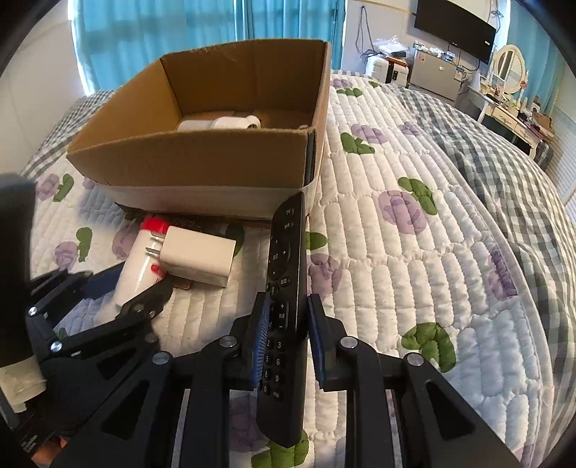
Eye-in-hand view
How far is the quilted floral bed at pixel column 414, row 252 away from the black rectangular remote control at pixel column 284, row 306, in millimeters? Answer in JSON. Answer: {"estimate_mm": 111}
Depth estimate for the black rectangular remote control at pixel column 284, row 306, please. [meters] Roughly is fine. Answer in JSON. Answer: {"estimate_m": 0.11}
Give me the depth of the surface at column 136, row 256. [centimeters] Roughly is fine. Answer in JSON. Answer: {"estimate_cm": 14}
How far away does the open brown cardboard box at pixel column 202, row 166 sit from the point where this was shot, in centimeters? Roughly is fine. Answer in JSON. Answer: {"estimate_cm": 12}
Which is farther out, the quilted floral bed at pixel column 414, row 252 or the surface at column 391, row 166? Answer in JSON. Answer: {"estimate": "surface at column 391, row 166"}
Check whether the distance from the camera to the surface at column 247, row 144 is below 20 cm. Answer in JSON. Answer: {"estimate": true}
